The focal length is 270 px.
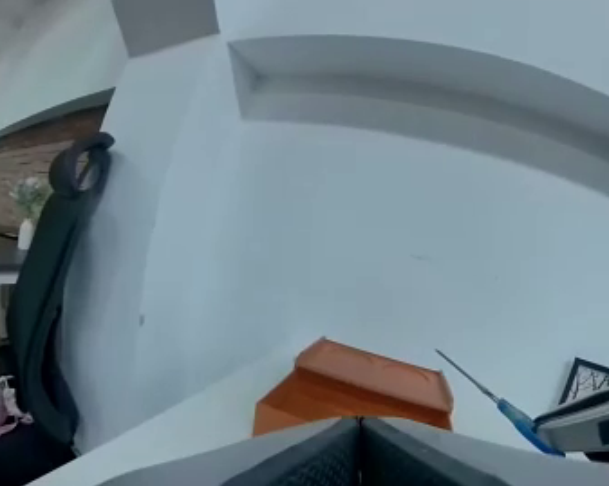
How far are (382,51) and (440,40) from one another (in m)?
0.146

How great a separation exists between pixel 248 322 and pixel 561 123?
1.053 metres

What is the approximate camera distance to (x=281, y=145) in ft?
2.657

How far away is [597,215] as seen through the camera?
47.2 cm

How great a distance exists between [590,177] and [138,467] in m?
1.053

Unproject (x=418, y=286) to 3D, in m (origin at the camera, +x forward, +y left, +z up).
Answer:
(0.618, -0.276, -0.102)

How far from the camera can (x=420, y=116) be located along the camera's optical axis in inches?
26.61

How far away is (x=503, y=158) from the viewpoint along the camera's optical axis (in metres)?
0.585

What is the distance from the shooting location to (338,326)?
67.5 centimetres

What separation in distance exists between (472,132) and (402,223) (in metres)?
0.314

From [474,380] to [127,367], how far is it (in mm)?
929

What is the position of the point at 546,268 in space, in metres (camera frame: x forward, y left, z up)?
(0.509, -0.589, -0.043)

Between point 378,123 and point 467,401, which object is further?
point 378,123

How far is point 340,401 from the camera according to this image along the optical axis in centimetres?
39.1

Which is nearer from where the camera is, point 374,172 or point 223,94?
point 374,172

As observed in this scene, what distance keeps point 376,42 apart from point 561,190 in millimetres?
593

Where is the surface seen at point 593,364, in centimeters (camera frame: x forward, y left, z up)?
(39.2, -69.4, -27.3)

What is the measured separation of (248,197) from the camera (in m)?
0.823

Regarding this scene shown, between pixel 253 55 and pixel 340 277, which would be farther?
pixel 253 55

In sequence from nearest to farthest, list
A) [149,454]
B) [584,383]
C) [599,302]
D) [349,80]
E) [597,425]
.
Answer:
[597,425] < [149,454] < [584,383] < [599,302] < [349,80]

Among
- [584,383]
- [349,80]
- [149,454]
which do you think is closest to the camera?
[149,454]

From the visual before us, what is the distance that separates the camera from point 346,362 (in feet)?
1.465

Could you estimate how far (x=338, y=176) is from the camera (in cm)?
73.1
